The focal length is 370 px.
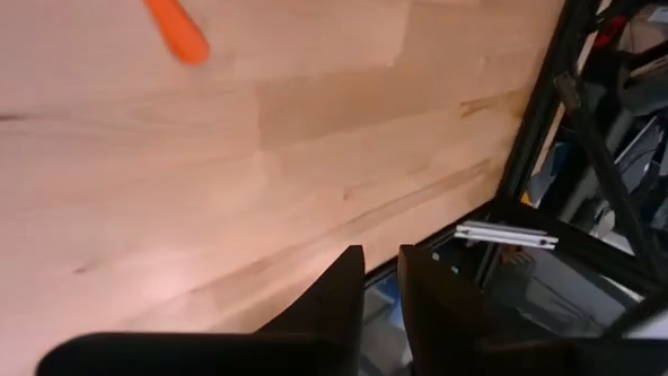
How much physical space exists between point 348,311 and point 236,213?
0.20m

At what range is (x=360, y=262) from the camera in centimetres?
9.0

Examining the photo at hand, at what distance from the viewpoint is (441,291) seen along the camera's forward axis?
7.3cm

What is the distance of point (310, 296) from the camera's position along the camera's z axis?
0.233ft

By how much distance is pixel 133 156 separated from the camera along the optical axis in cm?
19.1

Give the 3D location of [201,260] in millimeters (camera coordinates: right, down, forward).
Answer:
(-91, 49, 251)

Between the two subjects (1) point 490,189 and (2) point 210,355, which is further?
(1) point 490,189

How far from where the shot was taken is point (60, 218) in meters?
0.18

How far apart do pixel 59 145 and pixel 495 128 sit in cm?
45.5

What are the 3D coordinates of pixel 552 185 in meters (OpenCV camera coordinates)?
(0.481, -0.005, 0.785)

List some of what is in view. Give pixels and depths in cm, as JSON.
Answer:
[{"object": "orange-handled utensil", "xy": [174, 25], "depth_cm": 17.6}]

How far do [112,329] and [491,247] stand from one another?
0.58m

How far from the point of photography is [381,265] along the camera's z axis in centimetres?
43.4

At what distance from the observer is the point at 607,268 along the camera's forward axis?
0.48 m

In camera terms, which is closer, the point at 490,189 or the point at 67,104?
the point at 67,104

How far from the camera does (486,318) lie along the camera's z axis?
61mm

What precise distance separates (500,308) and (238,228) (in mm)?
218

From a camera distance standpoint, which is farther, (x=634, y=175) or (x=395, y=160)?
(x=634, y=175)
